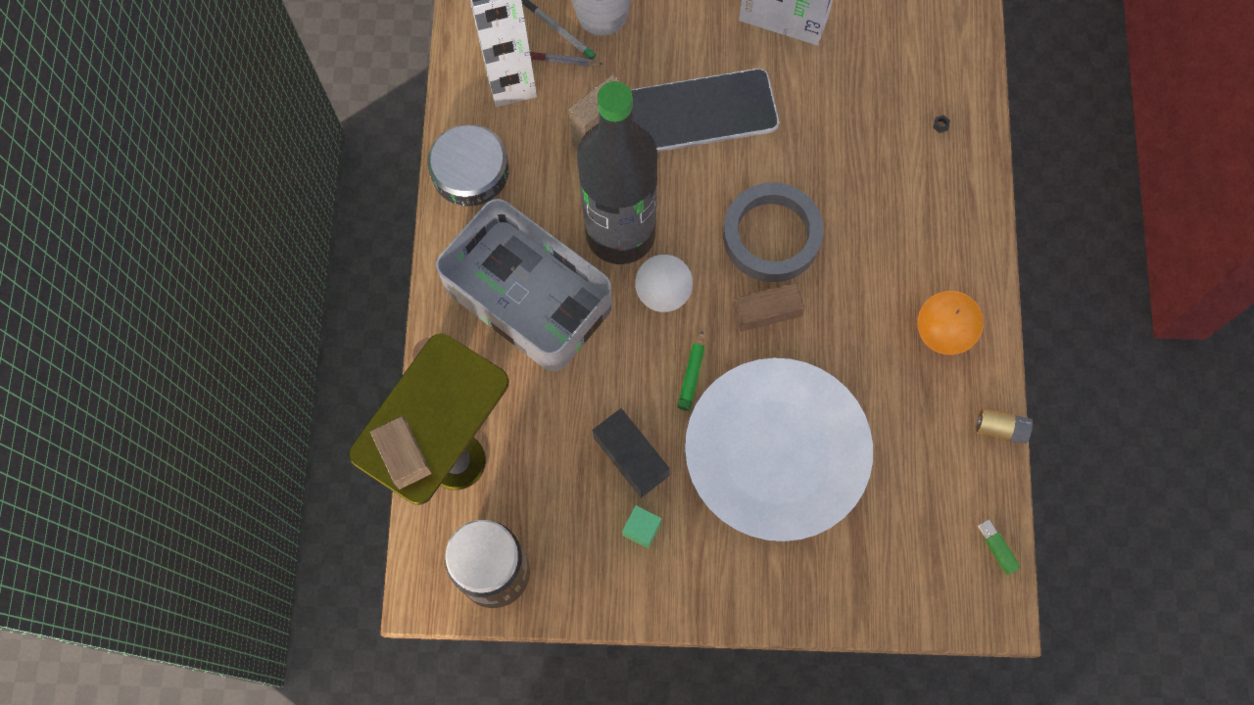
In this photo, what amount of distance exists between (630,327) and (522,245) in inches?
5.81

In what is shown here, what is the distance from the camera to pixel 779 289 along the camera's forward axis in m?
1.375

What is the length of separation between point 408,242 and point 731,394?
120.6 cm

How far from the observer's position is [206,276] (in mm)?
1762

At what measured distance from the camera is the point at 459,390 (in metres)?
1.184

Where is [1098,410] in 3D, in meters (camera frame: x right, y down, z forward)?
(0.822, 0.102, 2.314)

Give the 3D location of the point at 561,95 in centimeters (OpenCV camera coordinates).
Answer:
(-7.2, -28.6, 147.6)

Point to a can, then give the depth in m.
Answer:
[468, 164], 1.414 m

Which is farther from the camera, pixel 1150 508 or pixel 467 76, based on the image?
pixel 1150 508

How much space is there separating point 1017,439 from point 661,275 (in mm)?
394

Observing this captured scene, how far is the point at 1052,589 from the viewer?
2224 millimetres

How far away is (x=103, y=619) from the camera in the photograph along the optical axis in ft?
4.787

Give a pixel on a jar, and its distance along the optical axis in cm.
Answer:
(487, 563), 120.5 cm

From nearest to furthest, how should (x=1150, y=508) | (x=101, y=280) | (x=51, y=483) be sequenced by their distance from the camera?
(x=51, y=483) → (x=101, y=280) → (x=1150, y=508)

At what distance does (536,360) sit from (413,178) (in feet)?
3.849

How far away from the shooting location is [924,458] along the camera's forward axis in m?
1.349

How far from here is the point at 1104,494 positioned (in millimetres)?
2270

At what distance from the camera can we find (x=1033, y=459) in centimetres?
229.0

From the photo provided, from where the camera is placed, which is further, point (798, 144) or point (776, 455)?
point (798, 144)
